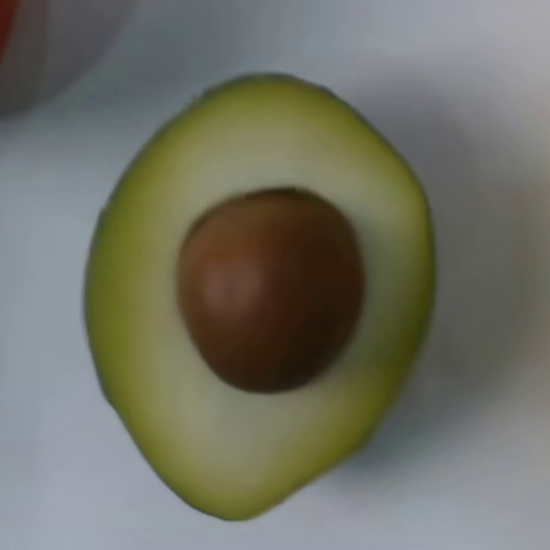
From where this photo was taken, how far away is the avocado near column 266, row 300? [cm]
16.2cm
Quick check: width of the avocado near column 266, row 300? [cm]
7.3cm
